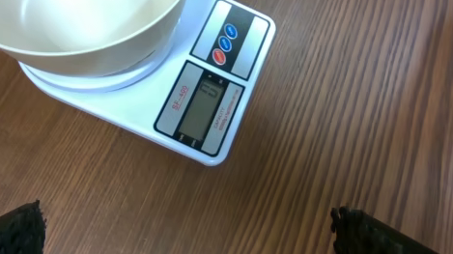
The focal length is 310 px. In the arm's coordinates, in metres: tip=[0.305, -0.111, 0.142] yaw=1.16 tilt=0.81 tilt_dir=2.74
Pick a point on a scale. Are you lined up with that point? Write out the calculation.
Scale: at (175, 99)
Spot straight below the gripper: (195, 226)
Gap right in the picture: about -0.018 m
Gap up in the picture: about 0.097 m
Picture right, in the arm's axes = (cos(yaw), sin(yaw)) = (cos(1.16), sin(1.16)) = (0.399, 0.917)
Picture up, in the arm's axes = (-sin(yaw), cos(yaw)) = (-0.917, 0.399)
Move = gap right * picture right + gap up * picture up = -0.018 * (0.399, 0.917) + 0.097 * (-0.917, 0.399) = (-0.096, 0.022) m
Target = tip + move = (0.305, -0.111) + (-0.096, 0.022) = (0.209, -0.089) m
Distance to move = sqrt((-0.096)^2 + 0.022^2) = 0.098 m
Lined up (within 0.02 m)? 0.098 >= 0.02, so no
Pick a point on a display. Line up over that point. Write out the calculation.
Display: at (210, 92)
Spot straight below the gripper: (195, 226)
Gap right in the picture: about 0.011 m
Gap up in the picture: about 0.106 m
Picture right, in the arm's axes = (cos(yaw), sin(yaw)) = (cos(1.16), sin(1.16)) = (0.399, 0.917)
Picture up, in the arm's axes = (-sin(yaw), cos(yaw)) = (-0.917, 0.399)
Move = gap right * picture right + gap up * picture up = 0.011 * (0.399, 0.917) + 0.106 * (-0.917, 0.399) = (-0.093, 0.052) m
Target = tip + move = (0.305, -0.111) + (-0.093, 0.052) = (0.212, -0.059) m
Distance to move = sqrt((-0.093)^2 + 0.052^2) = 0.107 m
Lined up before moving (within 0.02 m)? 0.107 >= 0.02, so no
